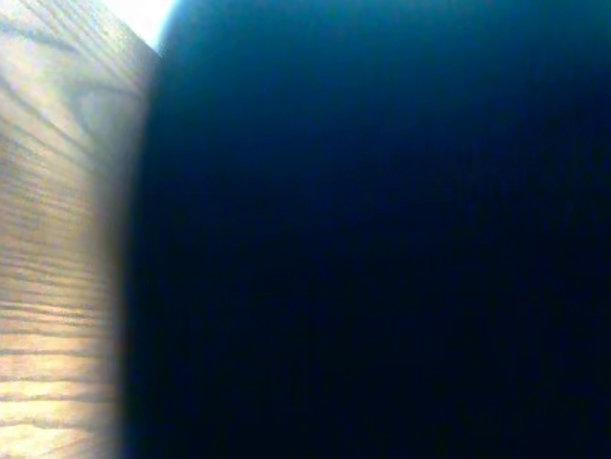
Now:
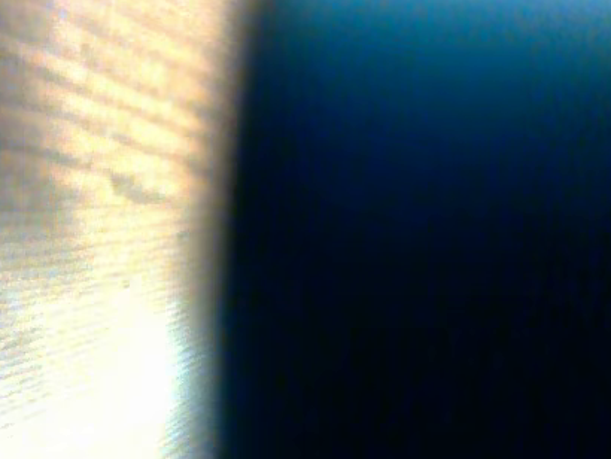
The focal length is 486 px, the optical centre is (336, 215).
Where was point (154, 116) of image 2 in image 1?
[5, 395]
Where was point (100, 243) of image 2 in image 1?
out of view
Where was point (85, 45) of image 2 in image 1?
out of view
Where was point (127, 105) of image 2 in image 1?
out of view
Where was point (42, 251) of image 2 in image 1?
out of view
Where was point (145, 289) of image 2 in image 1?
out of view
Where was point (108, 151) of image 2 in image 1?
out of view
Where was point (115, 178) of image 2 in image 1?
out of view
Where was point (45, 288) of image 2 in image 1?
out of view
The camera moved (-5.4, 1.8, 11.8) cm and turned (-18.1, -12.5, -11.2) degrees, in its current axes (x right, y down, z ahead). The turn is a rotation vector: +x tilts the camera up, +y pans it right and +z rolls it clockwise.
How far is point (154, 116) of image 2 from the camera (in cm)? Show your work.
Match in image 1: (5, 395)
Lens distortion: small
Corrected for the turn = (5, 395) rotated by (18.1, 12.5, 11.2) degrees = (142, 177)
Disparity in y = 177 - 116 = 61 px
Pixels from centre = 177 - 215 = -38 px
Depth = (focal length × move down - pixels from centre × move ahead) / disparity = (486 × 1.8 - (-38) × 11.8) / 61 = (874.8 - (-448.4)) / 61 = 1323.2 / 61 = 21.7 cm
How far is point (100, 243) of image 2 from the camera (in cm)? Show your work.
Match in image 1: out of view, so can't triangulate
Depth by eye ≈ 19.6 cm
